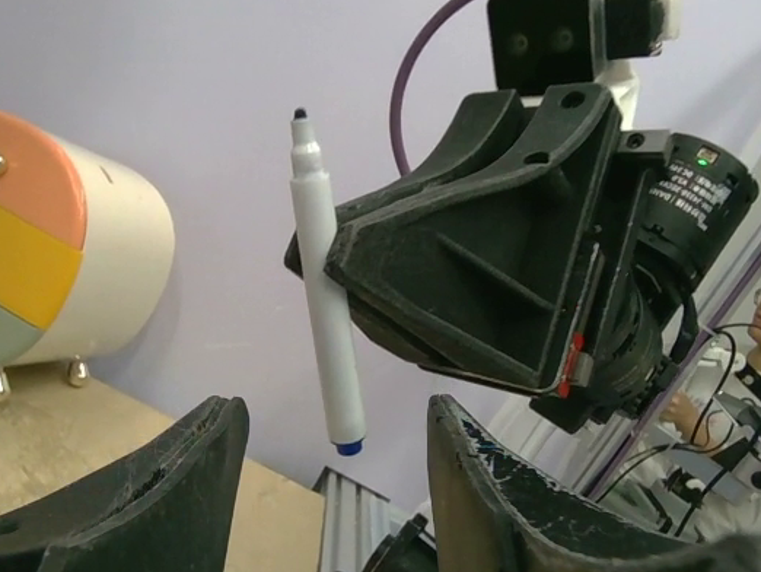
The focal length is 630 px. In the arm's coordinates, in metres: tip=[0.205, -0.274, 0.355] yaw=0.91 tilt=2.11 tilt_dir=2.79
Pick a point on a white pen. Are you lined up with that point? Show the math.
White pen: pixel (312, 180)
Spot straight below the gripper: (335, 404)
Offset right in the picture ≈ -0.028 m
Offset up in the picture ≈ -0.004 m
Picture right, in the arm's axes = (cos(yaw), sin(yaw)) = (cos(0.91), sin(0.91)) = (0.614, 0.790)
Picture up, in the arm's axes = (-sin(yaw), cos(yaw)) = (-0.790, 0.614)
Move = offset right × picture right + offset up × picture up = -0.028 × (0.614, 0.790) + (-0.004) × (-0.790, 0.614) = (-0.014, -0.025) m
Target = tip + move = (0.205, -0.274) + (-0.014, -0.025) = (0.191, -0.299) m
Distance to move = √((-0.014)² + (-0.025)²) = 0.029 m
Lined up (within 0.02 m)? 0.029 ≥ 0.02, so no
